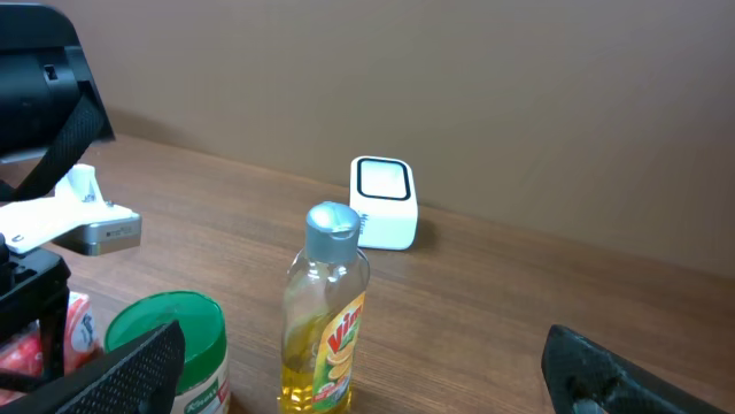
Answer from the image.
Query: Where along the depth axis is the spot at 204,81, counting from the camera, in cm? No need to be exact. Number only.
Result: 67
Query: Camera-to-spot at 252,39 range, in cm? No need to be exact. Number only.
Result: 61
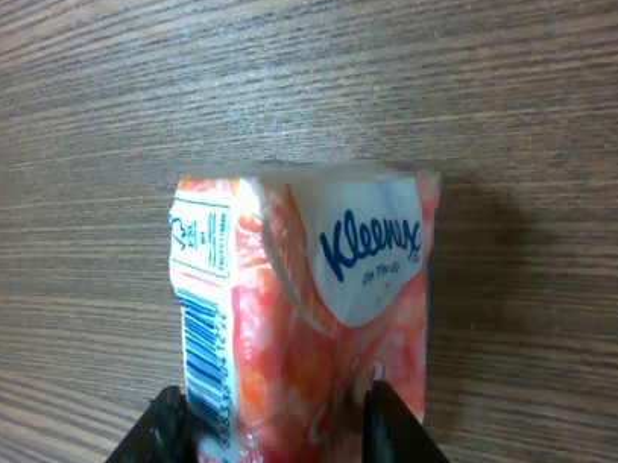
Query: Where along the depth axis is the spot at 567,188, counting from the camera, in cm? No need to be exact. Number only.
Result: 10
Query: Camera-to-spot at 359,254 range, in cm? No need to be exact. Number only.
Result: 8
